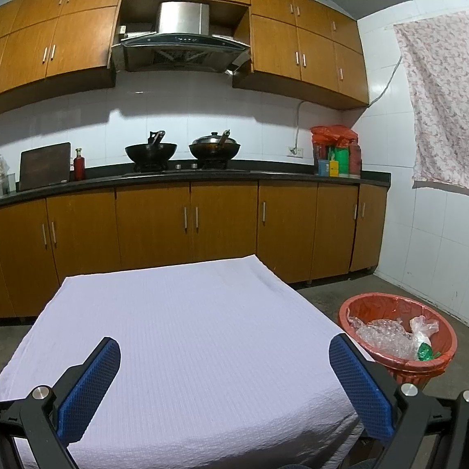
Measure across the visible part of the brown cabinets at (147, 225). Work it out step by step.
Actual size: about 35.3 cm
Edges: (117, 228), (185, 223)
Size in the image = sqrt((185 - 117)^2 + (228 - 223)^2) = 68 px
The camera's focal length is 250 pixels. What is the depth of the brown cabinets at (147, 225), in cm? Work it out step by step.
Distance from the camera = focal length * actual size / size in the image = 250 * 35.3 / 68 = 129.8 cm
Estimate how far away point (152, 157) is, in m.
1.297
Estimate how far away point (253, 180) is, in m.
1.318
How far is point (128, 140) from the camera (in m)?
1.519
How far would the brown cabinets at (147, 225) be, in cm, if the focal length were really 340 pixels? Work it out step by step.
Distance from the camera = focal length * actual size / size in the image = 340 * 35.3 / 68 = 176.5 cm
